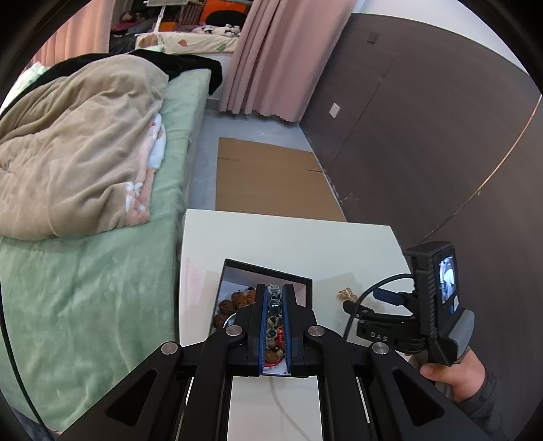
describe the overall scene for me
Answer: A wrist camera looks down at a white table in a bedroom, with an open dark-edged box holding brown round items under the gripper. A hand on the right holds a black device with a lit screen. A bed with green sheets is on the left, and a dark wall is on the right.
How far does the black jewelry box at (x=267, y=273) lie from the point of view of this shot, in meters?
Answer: 0.23 m
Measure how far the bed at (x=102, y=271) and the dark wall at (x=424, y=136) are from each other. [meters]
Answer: 1.04 m
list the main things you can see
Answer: A bed with a beige blanket, pink curtains, flat brown cardboard on the floor, a white table, an open box of small items, a hand holding a black device, and a dark wall.
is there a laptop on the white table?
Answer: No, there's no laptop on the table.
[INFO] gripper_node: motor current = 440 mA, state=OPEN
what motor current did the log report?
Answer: 440 mA
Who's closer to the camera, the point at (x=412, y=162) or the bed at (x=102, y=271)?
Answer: the bed at (x=102, y=271)
